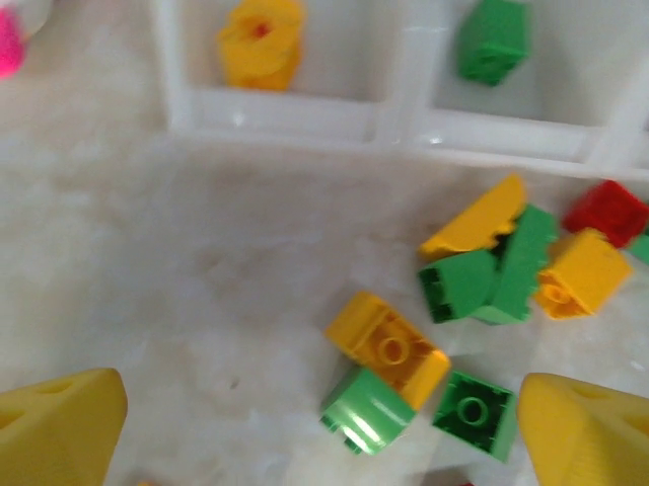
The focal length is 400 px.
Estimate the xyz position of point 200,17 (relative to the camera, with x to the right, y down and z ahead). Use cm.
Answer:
(-6.1, -11.9, 20.5)

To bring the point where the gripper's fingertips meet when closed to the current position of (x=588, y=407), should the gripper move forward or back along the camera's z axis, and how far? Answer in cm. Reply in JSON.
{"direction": "back", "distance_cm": 2.1}

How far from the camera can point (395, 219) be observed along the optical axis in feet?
0.788

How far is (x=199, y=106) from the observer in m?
0.201

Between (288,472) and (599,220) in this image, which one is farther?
(599,220)

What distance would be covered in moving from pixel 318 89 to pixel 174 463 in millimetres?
228

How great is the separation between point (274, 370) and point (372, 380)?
0.055 m

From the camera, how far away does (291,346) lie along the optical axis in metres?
0.215

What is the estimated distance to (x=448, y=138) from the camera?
0.700 ft

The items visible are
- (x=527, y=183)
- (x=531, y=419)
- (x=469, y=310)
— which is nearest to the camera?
(x=531, y=419)

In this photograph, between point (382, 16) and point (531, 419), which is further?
point (382, 16)

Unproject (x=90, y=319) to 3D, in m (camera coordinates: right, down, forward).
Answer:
(-0.119, 0.038, 0.208)

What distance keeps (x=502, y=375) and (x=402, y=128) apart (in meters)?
0.147

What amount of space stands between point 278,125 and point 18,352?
17.6 cm

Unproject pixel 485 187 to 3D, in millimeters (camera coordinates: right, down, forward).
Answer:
(106, -37, 252)

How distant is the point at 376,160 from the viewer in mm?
249

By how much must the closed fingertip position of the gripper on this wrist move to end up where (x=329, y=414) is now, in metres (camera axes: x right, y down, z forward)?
(0.005, 0.047, 0.098)

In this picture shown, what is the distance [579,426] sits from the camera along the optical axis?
0.242ft

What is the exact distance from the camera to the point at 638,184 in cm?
26.4

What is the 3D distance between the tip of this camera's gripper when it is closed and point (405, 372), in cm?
11.6

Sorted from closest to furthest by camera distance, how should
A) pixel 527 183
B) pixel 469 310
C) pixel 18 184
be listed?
pixel 469 310, pixel 18 184, pixel 527 183

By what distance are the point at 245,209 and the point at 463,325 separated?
0.467ft

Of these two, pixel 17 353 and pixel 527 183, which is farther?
pixel 527 183

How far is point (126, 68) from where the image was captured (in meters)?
0.248

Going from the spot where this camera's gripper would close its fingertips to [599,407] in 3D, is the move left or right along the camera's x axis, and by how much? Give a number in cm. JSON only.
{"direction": "right", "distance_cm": 5.1}

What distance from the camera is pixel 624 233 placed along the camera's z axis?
228 mm

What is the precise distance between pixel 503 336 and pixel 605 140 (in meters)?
0.122
